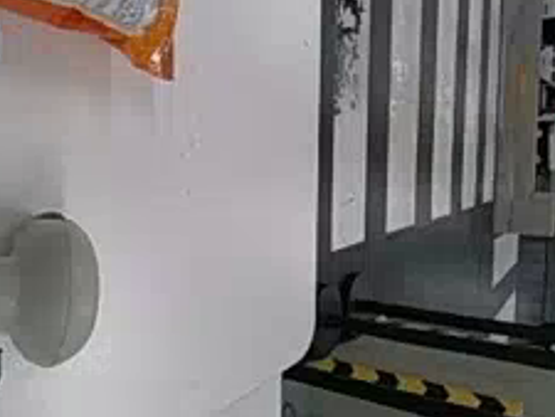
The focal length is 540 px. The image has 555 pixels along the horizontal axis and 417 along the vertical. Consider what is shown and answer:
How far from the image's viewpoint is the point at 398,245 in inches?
133.15

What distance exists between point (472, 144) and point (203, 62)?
4.987 meters

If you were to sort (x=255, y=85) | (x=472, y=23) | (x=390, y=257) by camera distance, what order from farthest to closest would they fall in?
1. (x=472, y=23)
2. (x=390, y=257)
3. (x=255, y=85)

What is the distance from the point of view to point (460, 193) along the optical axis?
470.7cm

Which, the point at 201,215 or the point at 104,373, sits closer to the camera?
the point at 104,373

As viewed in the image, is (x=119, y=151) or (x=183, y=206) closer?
(x=119, y=151)

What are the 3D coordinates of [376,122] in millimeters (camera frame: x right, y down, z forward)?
(505, -457, 2924)

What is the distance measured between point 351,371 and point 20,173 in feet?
7.389

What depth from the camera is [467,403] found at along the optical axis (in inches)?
82.83

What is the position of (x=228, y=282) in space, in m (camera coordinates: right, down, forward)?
(-0.042, 0.061, 0.444)

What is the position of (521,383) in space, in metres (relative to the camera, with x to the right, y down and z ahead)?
(0.947, 0.691, 2.276)

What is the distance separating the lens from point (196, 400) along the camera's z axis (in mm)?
414

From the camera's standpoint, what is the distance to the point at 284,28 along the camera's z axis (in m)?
0.504

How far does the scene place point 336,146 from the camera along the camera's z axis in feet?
8.194

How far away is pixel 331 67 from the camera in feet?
7.917

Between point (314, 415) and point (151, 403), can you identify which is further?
point (314, 415)

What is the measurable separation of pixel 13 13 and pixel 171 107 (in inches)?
5.13

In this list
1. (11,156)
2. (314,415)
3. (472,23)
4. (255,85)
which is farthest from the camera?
(472,23)

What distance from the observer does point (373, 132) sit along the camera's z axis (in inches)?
114.45

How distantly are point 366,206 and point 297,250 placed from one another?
2.366m

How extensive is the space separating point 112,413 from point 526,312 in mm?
10211

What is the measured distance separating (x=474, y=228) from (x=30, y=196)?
5.426m

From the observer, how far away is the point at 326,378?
1.546 metres
